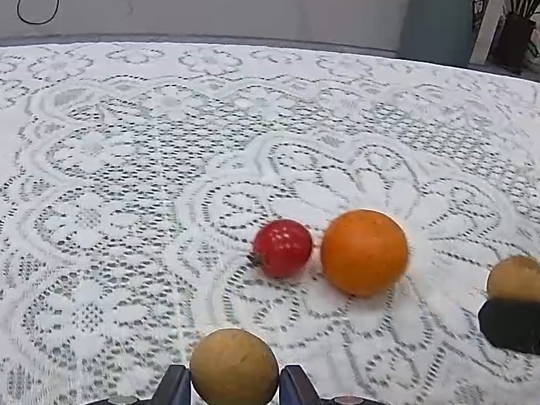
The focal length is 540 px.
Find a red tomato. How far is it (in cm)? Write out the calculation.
Pixel: (282, 247)
Endpoints: (252, 241), (312, 256)
Size in the image = sqrt((312 - 252)**2 + (256 - 241)**2) = 62 px
True size ~ 3.2 cm
Depth = focal length * true size / size in the image = 540 * 3.2 / 62 = 27.9 cm
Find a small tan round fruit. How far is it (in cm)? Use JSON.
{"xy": [234, 370], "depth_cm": 14.9}
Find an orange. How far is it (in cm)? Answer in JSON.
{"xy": [364, 251], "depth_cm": 26.3}
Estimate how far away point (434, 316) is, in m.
0.278
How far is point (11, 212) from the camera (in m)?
0.300
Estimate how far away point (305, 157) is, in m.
0.379
